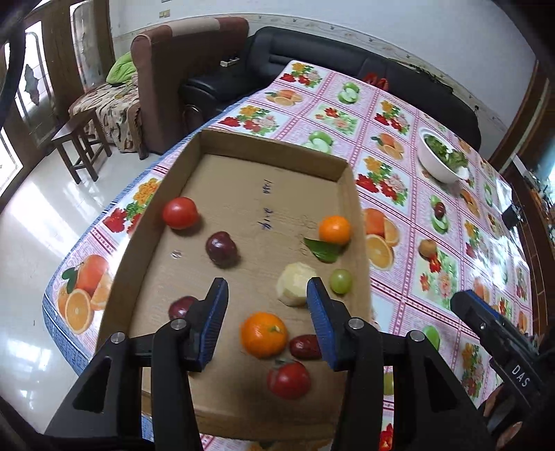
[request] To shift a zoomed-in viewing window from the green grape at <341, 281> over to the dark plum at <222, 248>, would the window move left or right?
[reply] left
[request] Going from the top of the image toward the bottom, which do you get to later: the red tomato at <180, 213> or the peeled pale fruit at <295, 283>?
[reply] the peeled pale fruit
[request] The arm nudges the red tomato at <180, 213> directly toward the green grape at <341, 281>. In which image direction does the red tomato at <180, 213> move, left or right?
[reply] right
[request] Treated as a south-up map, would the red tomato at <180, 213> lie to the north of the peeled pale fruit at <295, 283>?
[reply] no
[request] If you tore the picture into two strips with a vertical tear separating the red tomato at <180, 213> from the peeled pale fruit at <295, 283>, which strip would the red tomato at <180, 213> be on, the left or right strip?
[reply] left
